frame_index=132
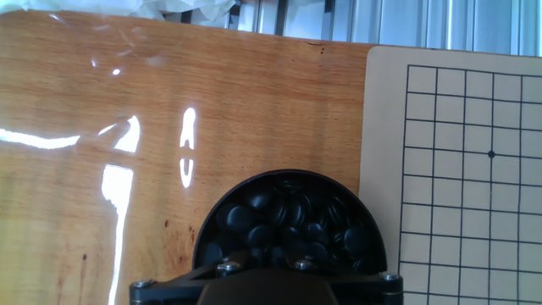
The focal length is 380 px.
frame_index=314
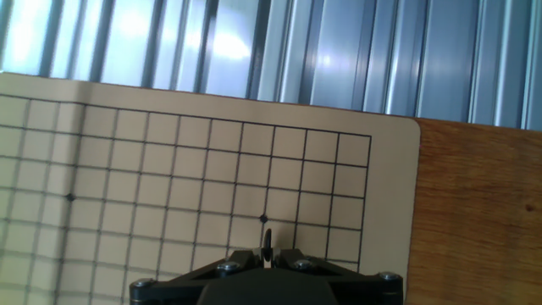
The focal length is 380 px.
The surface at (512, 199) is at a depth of 28.0 centimetres.
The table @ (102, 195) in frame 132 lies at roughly 30.2 centimetres from the camera.
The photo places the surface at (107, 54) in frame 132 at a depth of 31.4 centimetres.
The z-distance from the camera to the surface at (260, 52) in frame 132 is 31.8 centimetres.
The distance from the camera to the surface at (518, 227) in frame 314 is 27.9 centimetres.
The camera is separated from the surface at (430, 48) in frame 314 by 28.8 centimetres.
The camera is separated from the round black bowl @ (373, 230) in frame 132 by 26.5 centimetres.
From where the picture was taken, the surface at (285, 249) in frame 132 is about 26.5 centimetres away.
